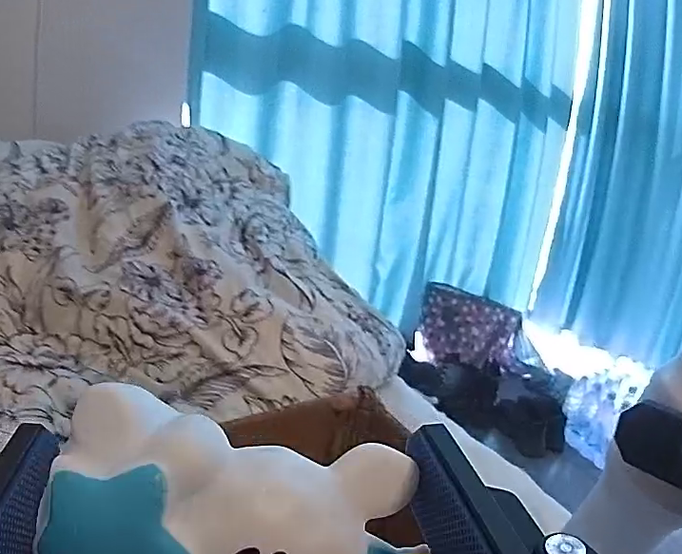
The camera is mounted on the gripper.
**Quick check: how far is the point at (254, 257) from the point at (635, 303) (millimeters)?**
1849 mm

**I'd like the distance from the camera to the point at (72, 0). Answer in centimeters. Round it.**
100 cm

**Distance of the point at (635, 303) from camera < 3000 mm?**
yes

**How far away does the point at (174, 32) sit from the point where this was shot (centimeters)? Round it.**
115 cm

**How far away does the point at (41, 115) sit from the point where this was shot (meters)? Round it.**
1.05 m

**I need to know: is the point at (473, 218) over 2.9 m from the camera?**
no

